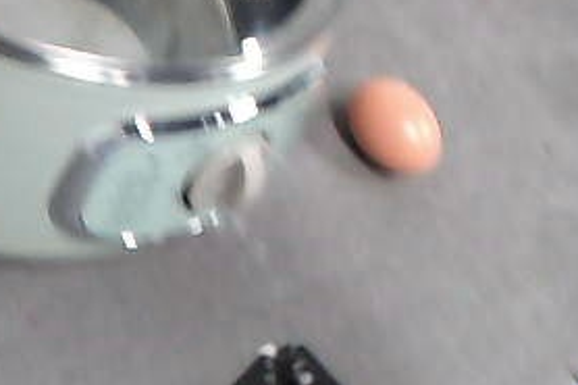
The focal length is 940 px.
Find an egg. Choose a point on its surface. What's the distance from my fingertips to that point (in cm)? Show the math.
Where the fingertips would meet: pixel (285, 379), depth: about 13.3 cm
Egg: pixel (391, 119), depth: about 52.0 cm
Ahead = object depth - fingertip depth = 52.0 - 13.3 = 38.7 cm
Right of the fingertips: about 5.9 cm
Down from the fingertips: about -6.5 cm
Total distance = sqrt(ahead^2 + right^2 + down^2) = sqrt(38.7^2 + 5.9^2 + (-6.5)^2) = 39.7 cm
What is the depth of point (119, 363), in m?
0.395
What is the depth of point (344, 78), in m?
0.563
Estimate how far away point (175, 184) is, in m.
0.353
